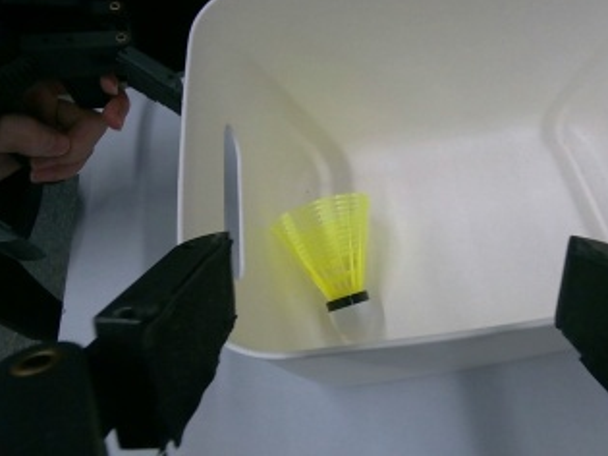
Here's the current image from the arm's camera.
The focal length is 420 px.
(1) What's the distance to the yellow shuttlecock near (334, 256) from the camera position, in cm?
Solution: 24.8cm.
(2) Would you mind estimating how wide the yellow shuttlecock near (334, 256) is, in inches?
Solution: 1.8in.
